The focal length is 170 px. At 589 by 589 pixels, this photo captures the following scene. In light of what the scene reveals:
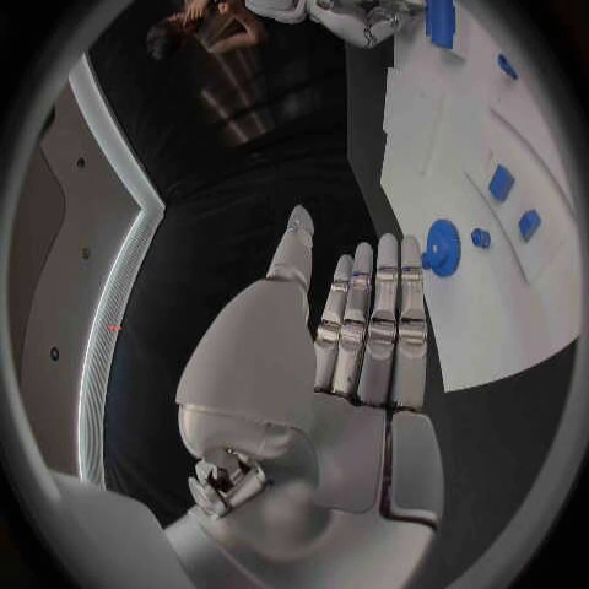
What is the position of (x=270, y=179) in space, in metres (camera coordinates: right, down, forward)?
(-0.188, -0.659, 1.082)

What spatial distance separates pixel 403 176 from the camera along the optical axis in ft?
0.805

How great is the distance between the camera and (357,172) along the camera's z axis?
52.2 cm

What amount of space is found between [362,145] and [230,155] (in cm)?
106.6

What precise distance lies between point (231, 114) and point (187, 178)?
660 mm

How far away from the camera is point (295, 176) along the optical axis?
1040 millimetres

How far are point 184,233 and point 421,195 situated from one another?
4.681 feet

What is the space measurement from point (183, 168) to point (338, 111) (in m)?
1.284

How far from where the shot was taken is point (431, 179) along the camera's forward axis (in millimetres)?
169

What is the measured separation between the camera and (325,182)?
37.93 inches

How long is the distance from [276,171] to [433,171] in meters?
1.167

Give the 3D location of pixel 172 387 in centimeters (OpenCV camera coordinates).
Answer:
(-65.1, 38.6, 68.1)

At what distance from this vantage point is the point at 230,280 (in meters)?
0.844

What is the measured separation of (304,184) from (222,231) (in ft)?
1.917

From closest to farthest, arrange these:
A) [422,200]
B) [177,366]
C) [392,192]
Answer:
[422,200] < [392,192] < [177,366]

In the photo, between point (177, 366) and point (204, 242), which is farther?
point (204, 242)

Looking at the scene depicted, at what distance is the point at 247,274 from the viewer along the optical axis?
0.834 metres

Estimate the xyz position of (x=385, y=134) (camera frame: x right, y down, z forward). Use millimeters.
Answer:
(193, -280, 269)

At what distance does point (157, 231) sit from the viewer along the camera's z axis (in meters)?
1.271

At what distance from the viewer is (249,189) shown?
1094 mm

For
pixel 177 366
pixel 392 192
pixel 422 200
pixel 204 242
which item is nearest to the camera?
pixel 422 200

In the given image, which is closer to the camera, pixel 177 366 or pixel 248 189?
pixel 177 366

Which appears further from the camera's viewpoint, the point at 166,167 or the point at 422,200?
the point at 166,167
